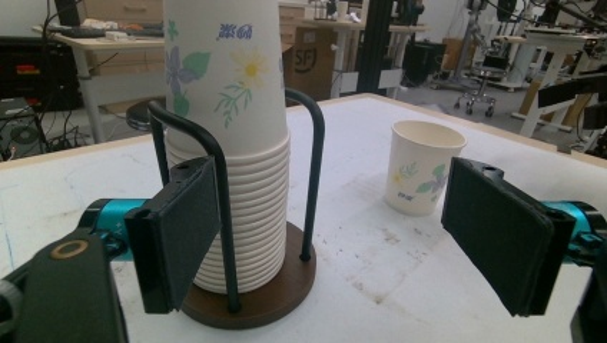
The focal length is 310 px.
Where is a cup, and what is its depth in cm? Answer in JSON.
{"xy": [410, 195], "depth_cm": 30.6}
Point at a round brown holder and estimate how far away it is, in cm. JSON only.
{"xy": [271, 302], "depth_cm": 20.0}
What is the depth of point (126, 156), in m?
0.383
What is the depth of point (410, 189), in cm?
30.4
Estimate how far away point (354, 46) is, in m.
2.377
